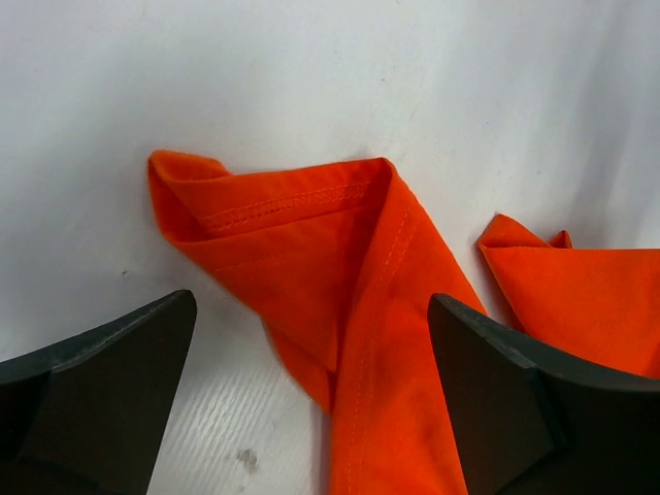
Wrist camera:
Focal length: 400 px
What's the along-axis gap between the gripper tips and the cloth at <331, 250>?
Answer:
33 mm
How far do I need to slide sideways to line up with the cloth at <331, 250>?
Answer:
Right by 8 mm
